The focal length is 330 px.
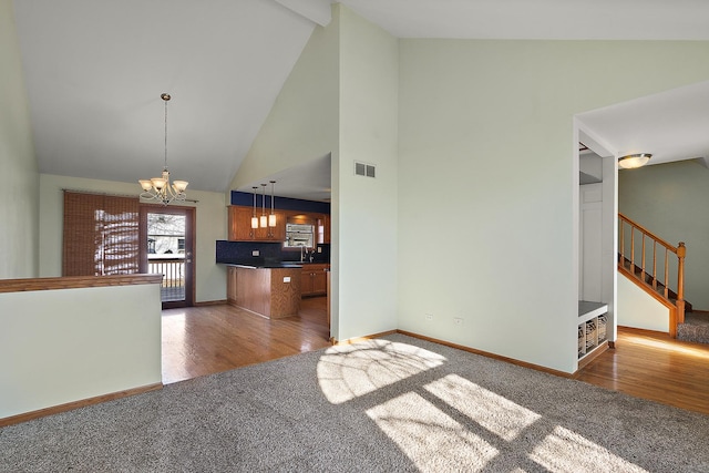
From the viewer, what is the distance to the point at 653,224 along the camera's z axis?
6.00 m

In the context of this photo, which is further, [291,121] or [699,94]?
[291,121]

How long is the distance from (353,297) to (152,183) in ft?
10.1

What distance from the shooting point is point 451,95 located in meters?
4.13

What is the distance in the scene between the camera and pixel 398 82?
4.79 meters

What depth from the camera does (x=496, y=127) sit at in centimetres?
370

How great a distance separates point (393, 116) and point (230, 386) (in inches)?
152

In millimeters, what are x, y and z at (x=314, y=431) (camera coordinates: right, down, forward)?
(-266, 1284, 2203)

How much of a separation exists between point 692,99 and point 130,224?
7871mm

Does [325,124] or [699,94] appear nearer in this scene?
[699,94]

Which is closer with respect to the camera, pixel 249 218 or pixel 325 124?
pixel 325 124

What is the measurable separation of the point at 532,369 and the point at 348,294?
2123mm

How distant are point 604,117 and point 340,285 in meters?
3.26

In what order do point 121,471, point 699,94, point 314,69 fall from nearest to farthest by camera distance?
point 121,471 < point 699,94 < point 314,69

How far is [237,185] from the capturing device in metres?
6.88

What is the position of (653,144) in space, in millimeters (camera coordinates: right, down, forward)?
(3512, -1082, 3936)

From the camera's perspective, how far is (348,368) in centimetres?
335

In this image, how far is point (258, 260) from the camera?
779cm

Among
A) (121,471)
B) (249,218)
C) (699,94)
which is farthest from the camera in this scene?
(249,218)

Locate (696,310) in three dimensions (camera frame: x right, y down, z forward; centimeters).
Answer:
(563, 122, 551)

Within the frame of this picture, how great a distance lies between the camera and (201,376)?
3184mm

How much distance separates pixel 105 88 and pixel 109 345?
3.59 metres

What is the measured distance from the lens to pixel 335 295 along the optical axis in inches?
165
